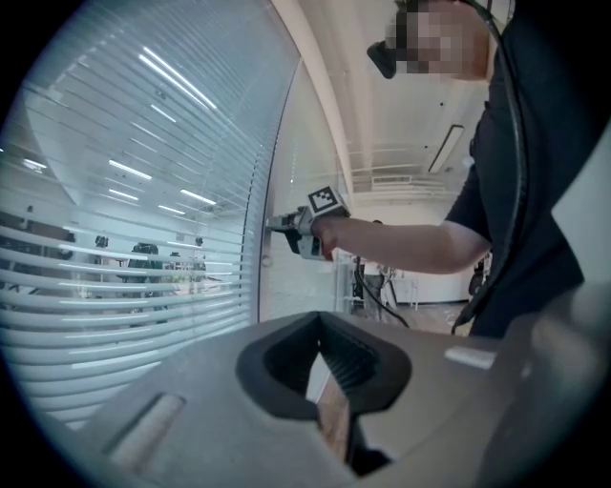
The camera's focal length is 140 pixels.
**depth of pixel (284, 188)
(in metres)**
0.484 m.

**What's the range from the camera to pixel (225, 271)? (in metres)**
0.282 m.

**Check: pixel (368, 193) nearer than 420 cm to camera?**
Yes.

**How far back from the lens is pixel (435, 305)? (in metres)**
2.389 m.

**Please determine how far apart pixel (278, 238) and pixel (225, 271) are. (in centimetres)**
20.1 cm.

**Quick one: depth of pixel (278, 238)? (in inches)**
17.7 in.

